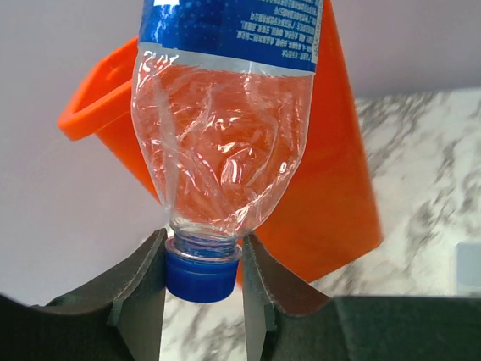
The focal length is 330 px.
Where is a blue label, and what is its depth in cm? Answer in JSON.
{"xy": [267, 26], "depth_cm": 11.0}
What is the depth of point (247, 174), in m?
0.12
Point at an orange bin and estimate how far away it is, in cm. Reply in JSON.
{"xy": [323, 224], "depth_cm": 43.4}
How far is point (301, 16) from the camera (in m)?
0.12
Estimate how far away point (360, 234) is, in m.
0.46
